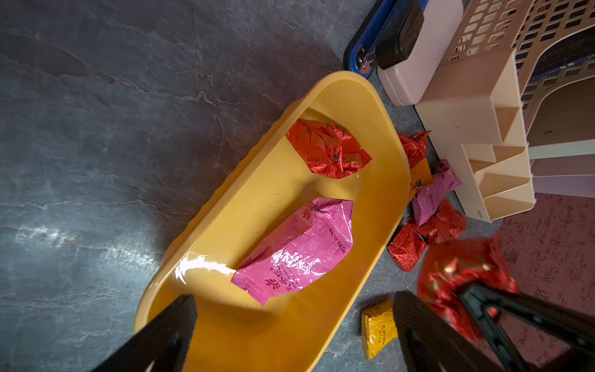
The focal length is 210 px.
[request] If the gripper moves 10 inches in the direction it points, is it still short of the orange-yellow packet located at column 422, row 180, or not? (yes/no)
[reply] no
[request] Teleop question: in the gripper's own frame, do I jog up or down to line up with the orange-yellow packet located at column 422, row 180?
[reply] down
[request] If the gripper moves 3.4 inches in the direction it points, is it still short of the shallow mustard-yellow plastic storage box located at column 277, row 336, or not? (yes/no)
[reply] no
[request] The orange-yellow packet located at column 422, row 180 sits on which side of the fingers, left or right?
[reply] right
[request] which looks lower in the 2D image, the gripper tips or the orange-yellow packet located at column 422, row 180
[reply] the gripper tips
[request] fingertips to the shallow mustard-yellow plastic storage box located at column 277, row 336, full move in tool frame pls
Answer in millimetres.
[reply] left by 18, down by 137 and forward by 62
